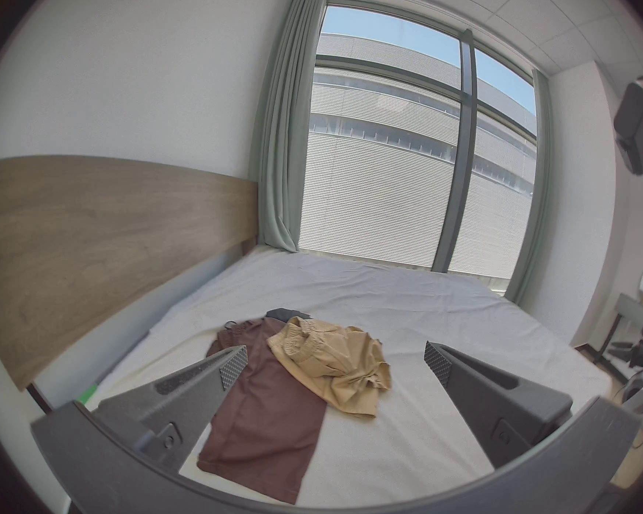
lens-to-spot at <417, 243> distance (feet): 5.2
distance camera to the spot at <485, 238> (feet): 4.7
deeper object, the spot at <483, 275> vs the spot at <171, 259>: spot at <483, 275>
